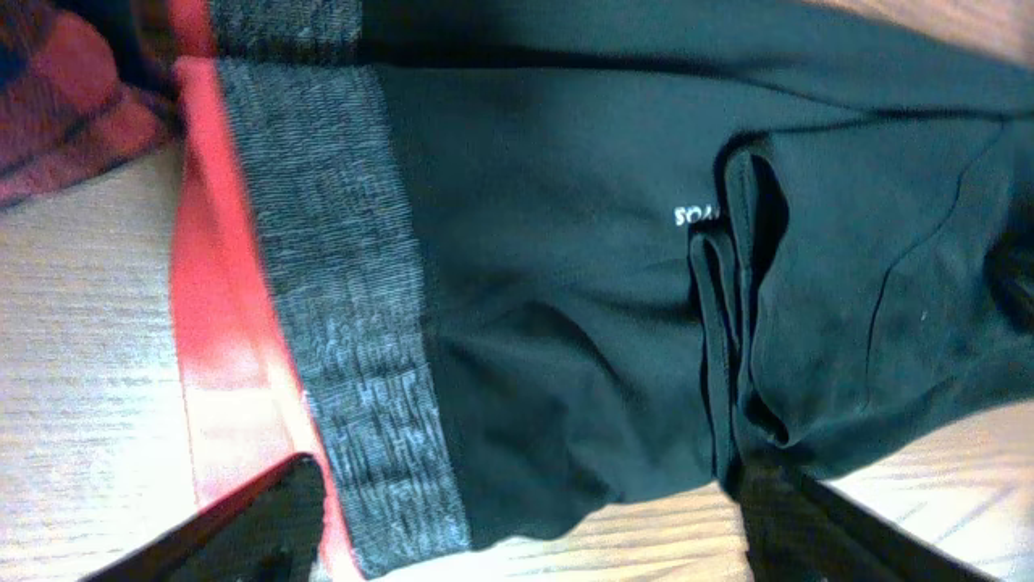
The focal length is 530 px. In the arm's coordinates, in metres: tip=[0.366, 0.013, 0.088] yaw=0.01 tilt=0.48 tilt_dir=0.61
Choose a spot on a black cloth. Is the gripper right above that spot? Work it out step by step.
Black cloth: pixel (643, 223)
Where the gripper would land: (410, 339)
Gap right in the picture ≈ 0.098 m
Gap up in the picture ≈ 0.038 m
Picture right, in the arm's axes = (cos(yaw), sin(yaw)) = (cos(0.01), sin(0.01)) = (1.000, 0.010)
Picture up, in the arm's axes = (-sin(yaw), cos(yaw)) = (-0.010, 1.000)
Move = gap right × picture right + gap up × picture up = 0.098 × (1.000, 0.010) + 0.038 × (-0.010, 1.000) = (0.098, 0.039) m
Goal = tip + move = (0.366, 0.013) + (0.098, 0.039) = (0.464, 0.052) m
Distance to move = √(0.098² + 0.039²) = 0.105 m
Lined up (within 0.02 m)? 0.105 ≥ 0.02, so no
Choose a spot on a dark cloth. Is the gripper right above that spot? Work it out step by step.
Dark cloth: pixel (81, 118)
Where the gripper would land: (410, 339)
Gap right in the picture ≈ -0.069 m
Gap up in the picture ≈ 0.065 m
Picture right, in the arm's axes = (cos(yaw), sin(yaw)) = (cos(0.01), sin(0.01)) = (1.000, 0.010)
Picture up, in the arm's axes = (-sin(yaw), cos(yaw)) = (-0.010, 1.000)
Move = gap right × picture right + gap up × picture up = -0.069 × (1.000, 0.010) + 0.065 × (-0.010, 1.000) = (-0.070, 0.064) m
Goal = tip + move = (0.366, 0.013) + (-0.070, 0.064) = (0.296, 0.077) m
Distance to move = √((-0.070)² + 0.064²) = 0.095 m
Lined up (within 0.02 m)? 0.095 ≥ 0.02, so no
